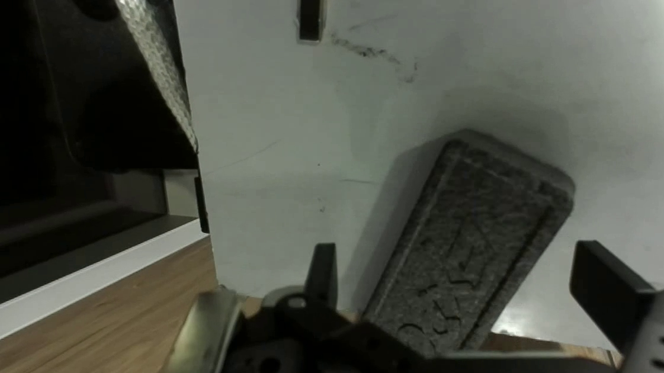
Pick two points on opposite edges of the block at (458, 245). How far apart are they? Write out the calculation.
Actual size ≈ 5.0 cm
Edges: (407, 220), (524, 278)
Size in pixels = √((524 - 407)² + (278 - 220)²) = 131 px
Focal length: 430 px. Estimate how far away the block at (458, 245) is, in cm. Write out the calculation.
Distance from the camera = focal length × actual size / size in pixels = 430 × 5.0 / 131 = 16.4 cm
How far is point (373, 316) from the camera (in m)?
0.193
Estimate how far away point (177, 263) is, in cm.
100.5
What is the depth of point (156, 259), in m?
1.032
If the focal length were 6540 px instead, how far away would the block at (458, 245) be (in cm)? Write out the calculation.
Distance from the camera = focal length × actual size / size in pixels = 6540 × 5.0 / 131 = 249.6 cm
